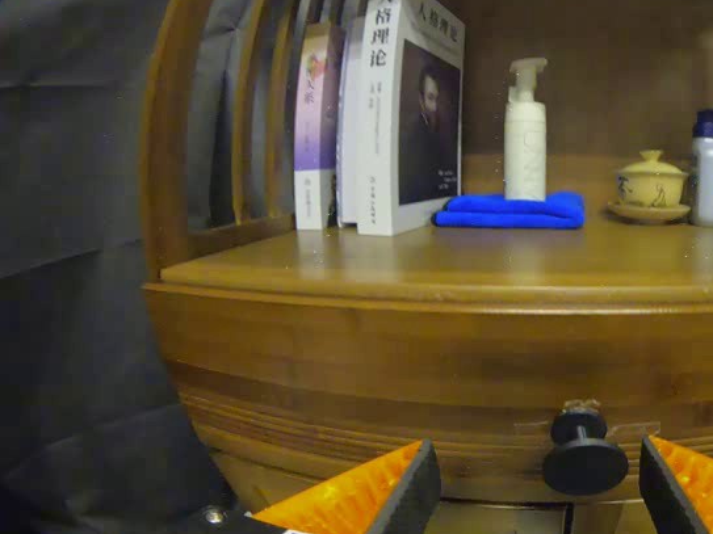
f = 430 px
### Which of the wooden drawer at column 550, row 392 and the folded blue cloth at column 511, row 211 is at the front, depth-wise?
the wooden drawer

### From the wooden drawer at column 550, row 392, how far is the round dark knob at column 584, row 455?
1.8 inches

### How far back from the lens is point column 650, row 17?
14.4 inches

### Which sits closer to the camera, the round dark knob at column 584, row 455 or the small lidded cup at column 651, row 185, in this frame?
the round dark knob

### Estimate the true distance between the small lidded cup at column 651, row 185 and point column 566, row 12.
12.1 inches

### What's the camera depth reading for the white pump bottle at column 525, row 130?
14.7 inches

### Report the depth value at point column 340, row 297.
8.5 inches

